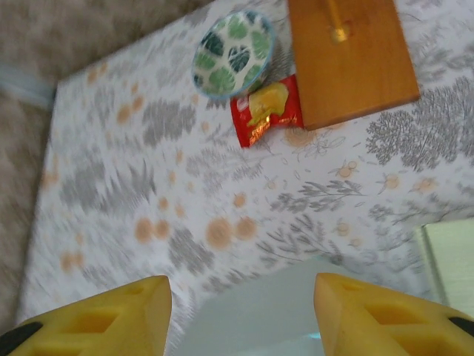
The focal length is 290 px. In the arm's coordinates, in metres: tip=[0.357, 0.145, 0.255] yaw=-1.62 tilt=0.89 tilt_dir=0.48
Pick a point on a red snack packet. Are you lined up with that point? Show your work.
Red snack packet: at (274, 107)
Where the gripper would land, going straight down: (367, 270)
Error right in the picture ≈ -0.075 m
Error up in the picture ≈ 0.194 m
Picture right, in the arm's axes = (cos(yaw), sin(yaw)) = (cos(-1.62), sin(-1.62)) = (-0.049, -0.999)
Picture up, in the arm's axes = (-sin(yaw), cos(yaw)) = (0.999, -0.049)
Move = error right × picture right + error up × picture up = -0.075 × (-0.049, -0.999) + 0.194 × (0.999, -0.049) = (0.197, 0.065) m
Goal = tip + move = (0.357, 0.145) + (0.197, 0.065) = (0.554, 0.210) m
Length of the move = √(0.197² + 0.065²) = 0.207 m
Lined up (within 0.02 m)? 0.207 ≥ 0.02, so no
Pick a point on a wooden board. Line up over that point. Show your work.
Wooden board: at (356, 77)
Where the gripper would land, going straight down: (367, 270)
Error right in the picture ≈ 0.022 m (measured parallel to the ground, though from here the point appears left of the landing spot)
Error up in the picture ≈ 0.203 m
Picture right, in the arm's axes = (cos(yaw), sin(yaw)) = (cos(-1.62), sin(-1.62)) = (-0.049, -0.999)
Picture up, in the arm's axes = (-sin(yaw), cos(yaw)) = (0.999, -0.049)
Move = error right × picture right + error up × picture up = 0.022 × (-0.049, -0.999) + 0.203 × (0.999, -0.049) = (0.202, -0.032) m
Goal = tip + move = (0.357, 0.145) + (0.202, -0.032) = (0.559, 0.113) m
Length of the move = √(0.202² + (-0.032)²) = 0.205 m
Lined up before the move (within 0.02 m)? 0.205 ≥ 0.02, so no
